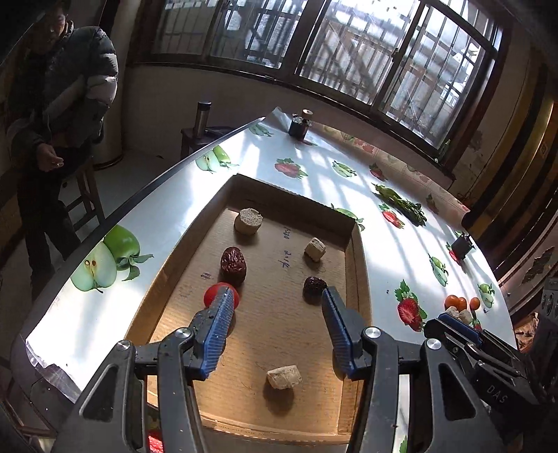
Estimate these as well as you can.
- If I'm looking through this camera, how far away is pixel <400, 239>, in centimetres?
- 40.4 cm
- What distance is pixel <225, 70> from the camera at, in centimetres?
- 105.8 cm
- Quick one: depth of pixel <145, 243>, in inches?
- 8.3 in
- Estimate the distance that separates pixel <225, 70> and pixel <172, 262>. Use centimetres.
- 141.5 cm
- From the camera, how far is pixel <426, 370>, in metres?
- 0.050 m
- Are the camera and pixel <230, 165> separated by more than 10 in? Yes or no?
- yes
